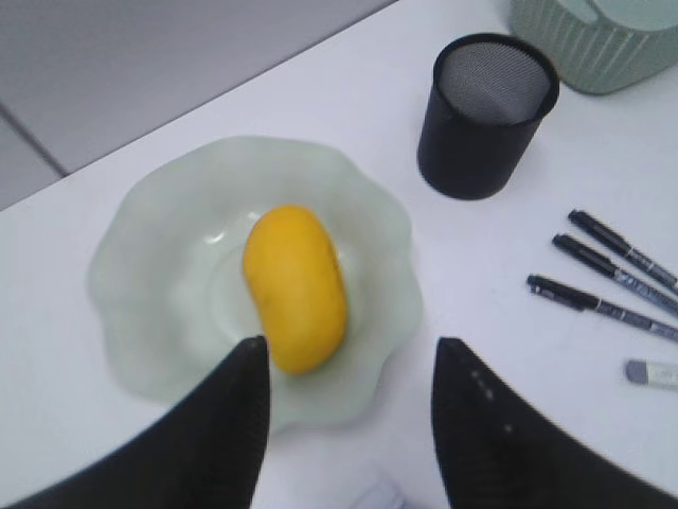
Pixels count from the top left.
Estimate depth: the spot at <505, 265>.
0.392 meters
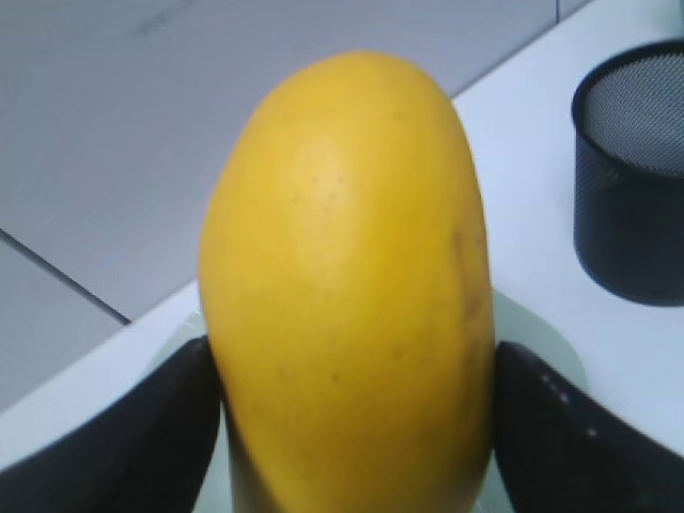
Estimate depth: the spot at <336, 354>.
0.083 meters
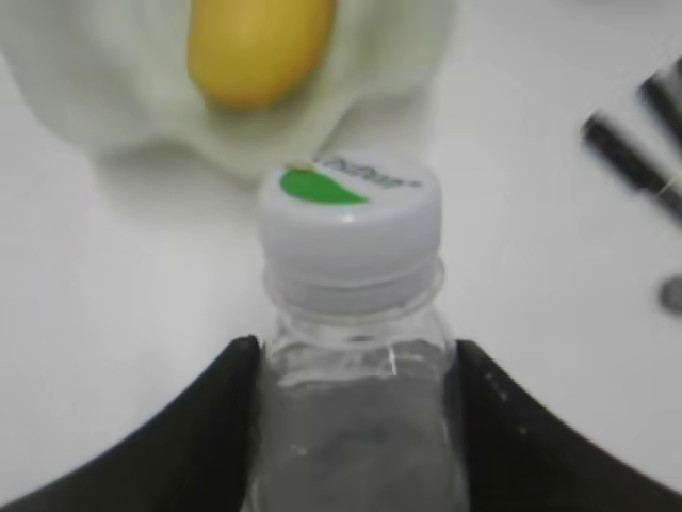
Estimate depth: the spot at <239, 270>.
0.207 meters
